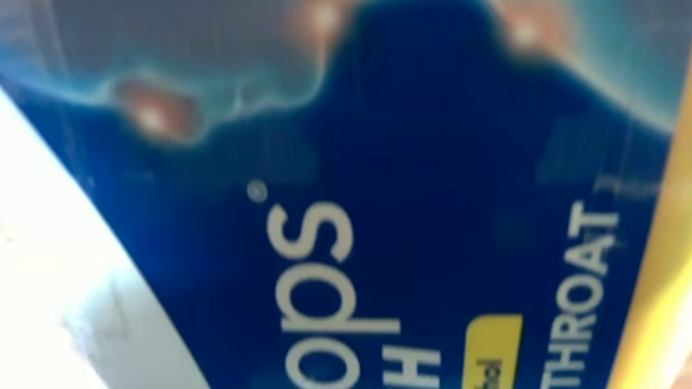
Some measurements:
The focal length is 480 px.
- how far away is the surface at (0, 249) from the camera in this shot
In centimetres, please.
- ~16.9 centimetres
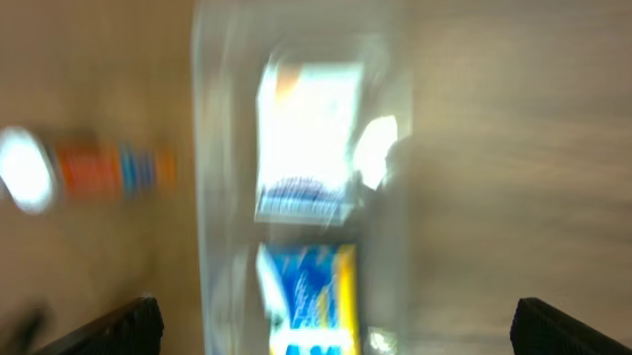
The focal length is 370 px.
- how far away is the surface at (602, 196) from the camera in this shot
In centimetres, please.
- ~26.8 centimetres
